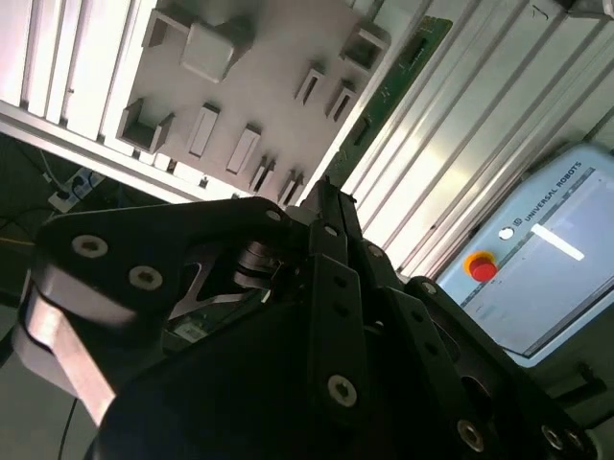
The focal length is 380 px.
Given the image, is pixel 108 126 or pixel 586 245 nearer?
pixel 108 126

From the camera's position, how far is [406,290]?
12.3cm

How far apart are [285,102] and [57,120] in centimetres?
24.6

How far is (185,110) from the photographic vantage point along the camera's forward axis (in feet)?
1.29

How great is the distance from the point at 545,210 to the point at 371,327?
1.374ft

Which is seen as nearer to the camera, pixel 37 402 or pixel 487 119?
pixel 487 119

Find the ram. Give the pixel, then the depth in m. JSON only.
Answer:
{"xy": [388, 100], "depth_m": 0.170}

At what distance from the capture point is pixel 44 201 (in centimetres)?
136.3

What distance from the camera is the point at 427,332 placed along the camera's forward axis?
0.09m

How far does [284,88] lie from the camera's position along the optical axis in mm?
382

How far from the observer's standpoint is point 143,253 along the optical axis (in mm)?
79

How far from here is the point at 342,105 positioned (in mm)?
376

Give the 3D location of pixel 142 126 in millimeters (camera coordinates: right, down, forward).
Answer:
(-170, -105, 395)

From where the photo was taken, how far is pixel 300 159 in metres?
0.42

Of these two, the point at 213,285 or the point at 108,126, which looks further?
the point at 108,126

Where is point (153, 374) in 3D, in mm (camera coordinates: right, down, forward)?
(-24, 24, 60)

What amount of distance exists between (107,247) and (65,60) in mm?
396

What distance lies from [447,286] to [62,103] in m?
0.49
